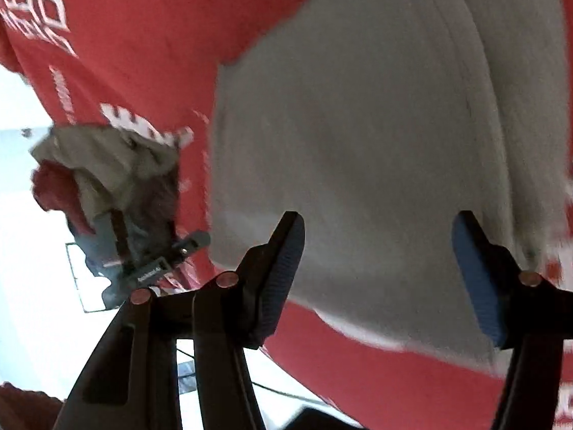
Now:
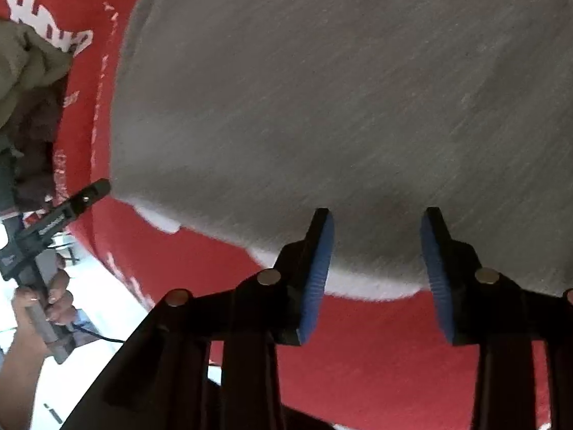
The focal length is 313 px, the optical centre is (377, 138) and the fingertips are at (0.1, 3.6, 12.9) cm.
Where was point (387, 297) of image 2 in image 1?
[394, 349]
